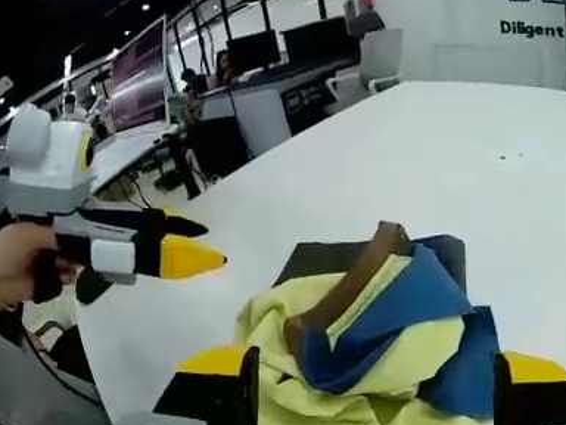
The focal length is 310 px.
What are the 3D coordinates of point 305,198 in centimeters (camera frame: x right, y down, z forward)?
(3.4, -2.0, 45.9)

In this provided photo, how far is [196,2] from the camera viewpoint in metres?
4.431

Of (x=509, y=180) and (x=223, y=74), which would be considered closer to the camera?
(x=509, y=180)

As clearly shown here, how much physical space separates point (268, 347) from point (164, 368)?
0.154m

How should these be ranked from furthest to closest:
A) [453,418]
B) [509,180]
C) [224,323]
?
[509,180], [224,323], [453,418]

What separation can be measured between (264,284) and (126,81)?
677 mm

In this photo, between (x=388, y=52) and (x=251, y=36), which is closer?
(x=388, y=52)

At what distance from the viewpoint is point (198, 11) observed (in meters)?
4.612

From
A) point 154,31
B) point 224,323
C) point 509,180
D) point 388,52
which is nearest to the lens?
point 224,323

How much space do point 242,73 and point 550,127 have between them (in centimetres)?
268.0

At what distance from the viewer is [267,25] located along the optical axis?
3.852 meters

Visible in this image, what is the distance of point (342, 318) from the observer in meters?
0.208

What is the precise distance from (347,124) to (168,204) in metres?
2.531

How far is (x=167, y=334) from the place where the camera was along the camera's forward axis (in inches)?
12.21

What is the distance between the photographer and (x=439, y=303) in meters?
0.175

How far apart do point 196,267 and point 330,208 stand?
0.246 meters

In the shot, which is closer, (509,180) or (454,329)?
(454,329)

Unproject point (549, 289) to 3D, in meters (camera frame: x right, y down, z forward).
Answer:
(0.221, 0.070, 0.187)

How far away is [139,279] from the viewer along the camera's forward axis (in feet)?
1.385

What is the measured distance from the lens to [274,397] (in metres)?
0.176

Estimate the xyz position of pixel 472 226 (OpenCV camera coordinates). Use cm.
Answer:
(20.2, 1.6, 29.0)

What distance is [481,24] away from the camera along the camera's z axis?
5.819ft

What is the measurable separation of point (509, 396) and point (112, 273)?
0.667 ft
